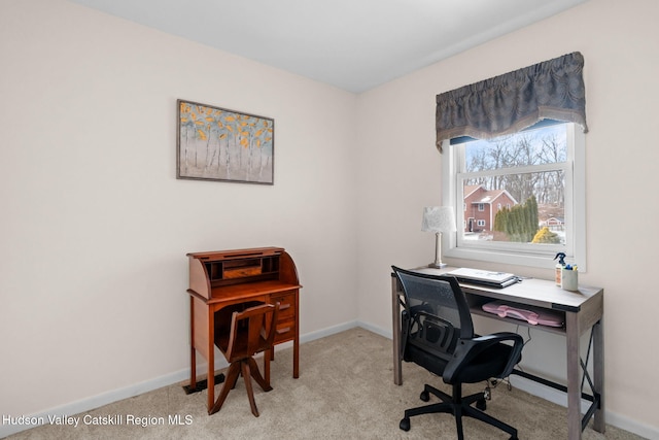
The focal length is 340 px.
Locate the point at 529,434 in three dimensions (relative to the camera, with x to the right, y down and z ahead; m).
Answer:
(1.14, 1.22, 1.91)

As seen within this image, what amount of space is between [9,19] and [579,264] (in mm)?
3699

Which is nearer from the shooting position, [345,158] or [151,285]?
[151,285]

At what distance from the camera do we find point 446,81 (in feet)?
9.28

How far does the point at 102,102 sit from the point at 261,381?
216 cm

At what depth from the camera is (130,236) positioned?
2.32 metres

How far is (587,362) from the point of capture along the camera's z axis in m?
2.11

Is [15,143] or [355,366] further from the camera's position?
[355,366]

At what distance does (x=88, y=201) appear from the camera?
216cm

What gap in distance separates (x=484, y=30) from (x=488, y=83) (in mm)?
365

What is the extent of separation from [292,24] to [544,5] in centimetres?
161

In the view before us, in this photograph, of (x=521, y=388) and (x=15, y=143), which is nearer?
(x=15, y=143)

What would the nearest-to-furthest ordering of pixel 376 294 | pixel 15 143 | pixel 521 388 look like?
pixel 15 143
pixel 521 388
pixel 376 294

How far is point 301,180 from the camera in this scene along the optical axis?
322cm

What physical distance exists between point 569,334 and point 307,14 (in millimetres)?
2396

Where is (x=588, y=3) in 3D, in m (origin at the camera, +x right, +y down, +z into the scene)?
(1.58, -1.32, 2.06)

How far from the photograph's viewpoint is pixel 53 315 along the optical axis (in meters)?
2.07

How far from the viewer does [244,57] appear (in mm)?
2824

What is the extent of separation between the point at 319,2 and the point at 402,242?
6.82 ft

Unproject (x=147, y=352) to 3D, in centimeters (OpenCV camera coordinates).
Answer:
(-129, 95, 240)

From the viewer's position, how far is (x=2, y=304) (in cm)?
192

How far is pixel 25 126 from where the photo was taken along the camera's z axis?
1.96m

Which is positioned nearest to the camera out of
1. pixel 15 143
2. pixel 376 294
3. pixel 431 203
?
pixel 15 143
